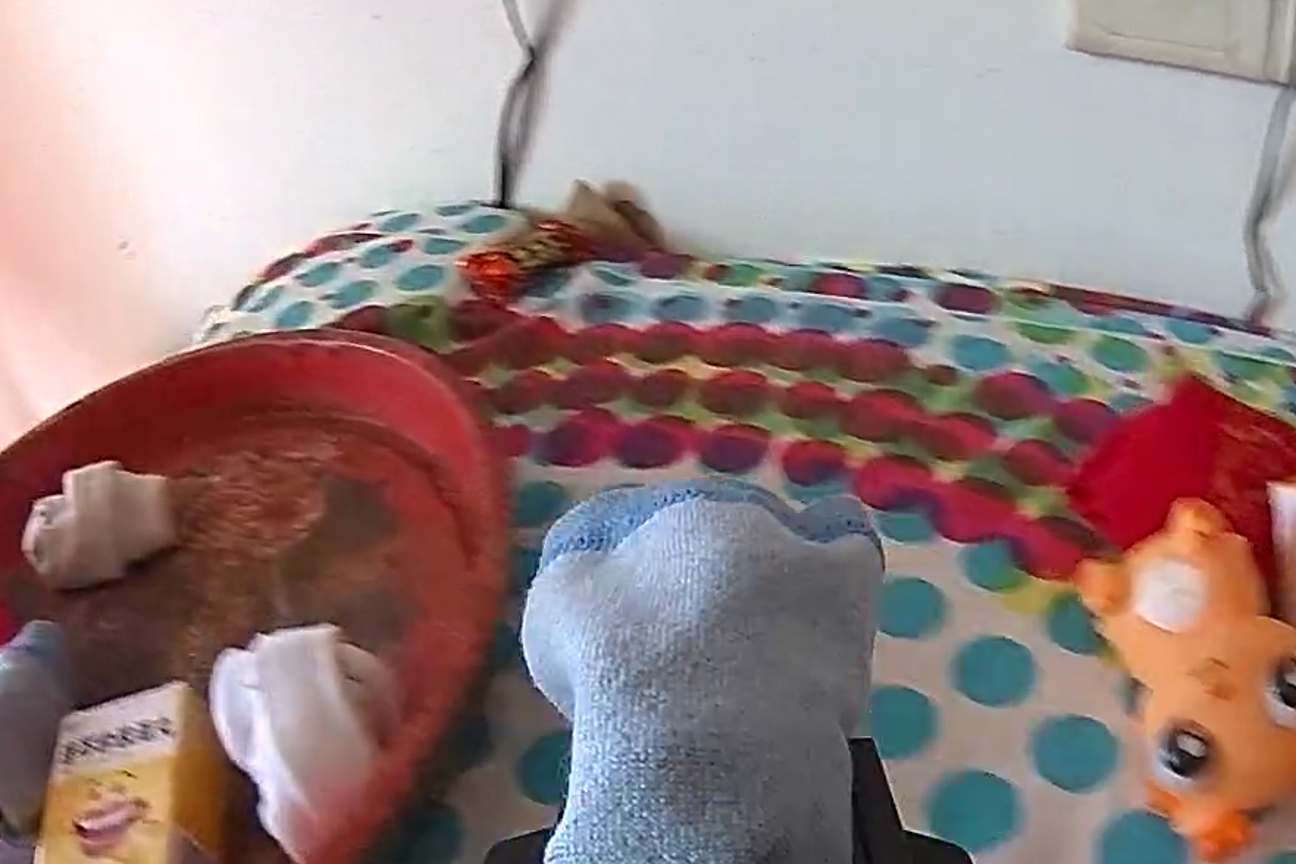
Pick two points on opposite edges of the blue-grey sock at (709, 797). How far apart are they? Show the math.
True size ≈ 3.1 cm
Edges: (565, 789), (851, 806)
Size in pixels = √((851 - 565)² + (806 - 789)²) = 287 px
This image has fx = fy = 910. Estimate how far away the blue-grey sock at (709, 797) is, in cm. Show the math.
Distance = focal length · true size / size in pixels = 910 · 3.1 / 287 = 9.8 cm
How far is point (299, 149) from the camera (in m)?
0.495
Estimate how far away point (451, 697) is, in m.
0.210
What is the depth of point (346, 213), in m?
0.519
